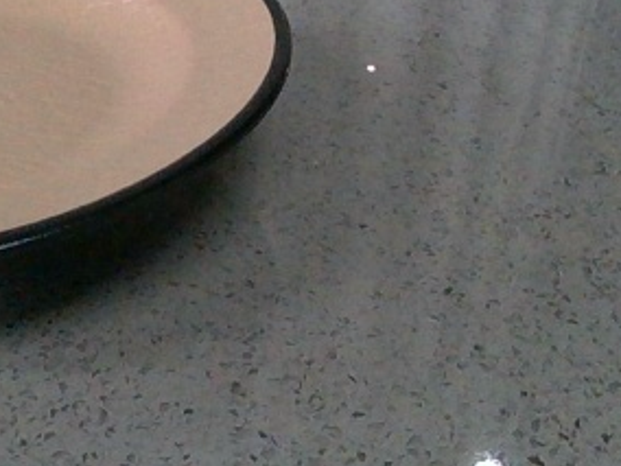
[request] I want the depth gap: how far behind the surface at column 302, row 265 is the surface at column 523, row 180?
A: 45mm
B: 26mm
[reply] A
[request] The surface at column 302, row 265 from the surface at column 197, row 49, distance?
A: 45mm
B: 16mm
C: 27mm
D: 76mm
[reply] D
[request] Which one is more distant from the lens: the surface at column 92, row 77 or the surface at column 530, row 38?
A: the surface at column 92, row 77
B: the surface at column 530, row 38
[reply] B
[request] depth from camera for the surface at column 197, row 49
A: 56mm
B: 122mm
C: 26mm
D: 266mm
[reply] D
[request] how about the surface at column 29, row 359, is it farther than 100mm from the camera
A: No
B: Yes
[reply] B
